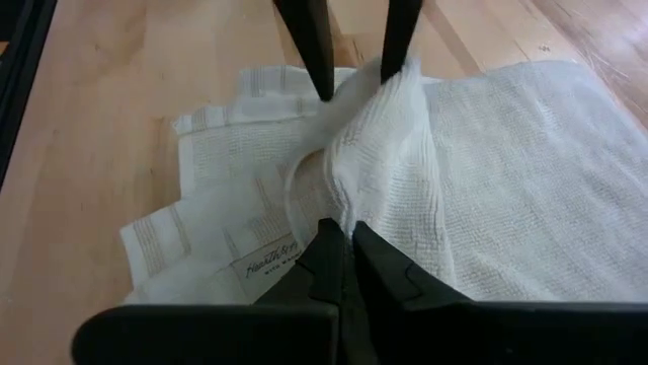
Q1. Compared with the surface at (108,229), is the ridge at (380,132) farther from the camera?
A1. No

